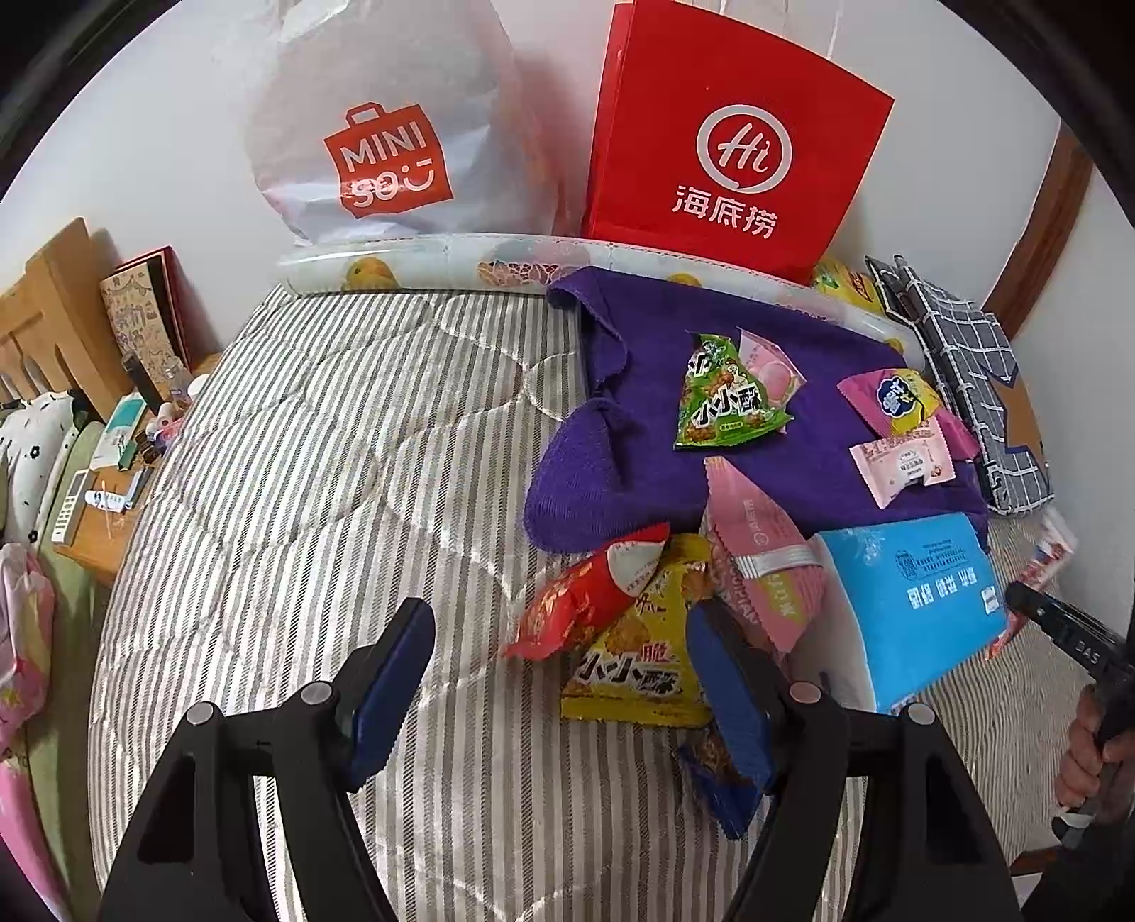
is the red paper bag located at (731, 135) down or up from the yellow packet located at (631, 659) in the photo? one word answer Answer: up
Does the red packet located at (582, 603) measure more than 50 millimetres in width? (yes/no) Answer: no
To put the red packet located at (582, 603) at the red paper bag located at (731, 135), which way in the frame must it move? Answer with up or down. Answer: up
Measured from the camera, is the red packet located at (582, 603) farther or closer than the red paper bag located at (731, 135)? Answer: closer
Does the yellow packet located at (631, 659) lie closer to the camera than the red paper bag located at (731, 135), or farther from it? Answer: closer
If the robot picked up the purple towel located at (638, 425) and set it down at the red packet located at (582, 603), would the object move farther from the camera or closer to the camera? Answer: closer
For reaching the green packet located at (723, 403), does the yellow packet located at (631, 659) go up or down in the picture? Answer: up
